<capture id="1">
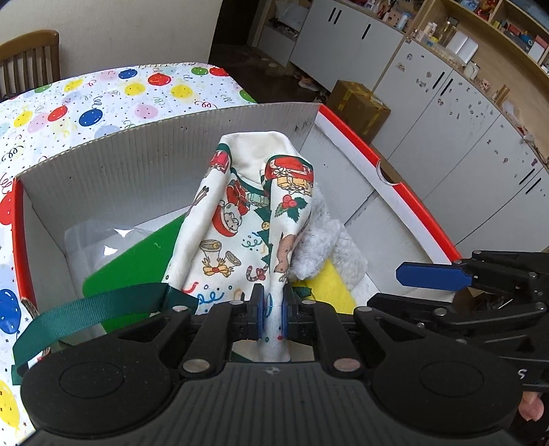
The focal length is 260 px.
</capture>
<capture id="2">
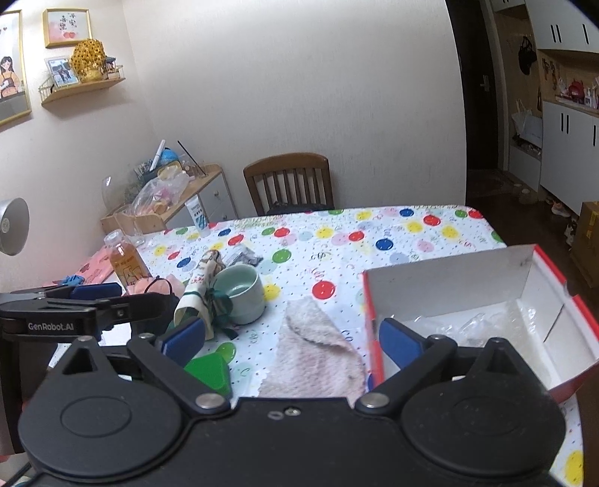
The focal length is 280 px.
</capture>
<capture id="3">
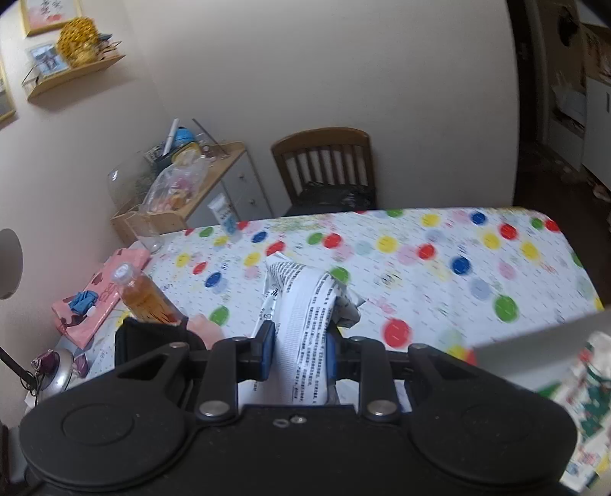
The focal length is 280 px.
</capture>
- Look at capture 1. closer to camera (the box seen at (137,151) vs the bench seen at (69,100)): box
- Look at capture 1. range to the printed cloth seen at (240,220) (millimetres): 172
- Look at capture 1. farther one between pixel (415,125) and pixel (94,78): pixel (415,125)
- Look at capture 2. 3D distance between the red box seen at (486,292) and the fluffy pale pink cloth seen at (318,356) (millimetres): 271
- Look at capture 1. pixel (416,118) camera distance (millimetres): 1400
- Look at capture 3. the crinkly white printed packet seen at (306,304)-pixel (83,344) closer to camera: crinkly white printed packet seen at (306,304)
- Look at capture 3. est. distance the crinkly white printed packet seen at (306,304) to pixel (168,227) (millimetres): 825
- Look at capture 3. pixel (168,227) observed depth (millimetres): 829
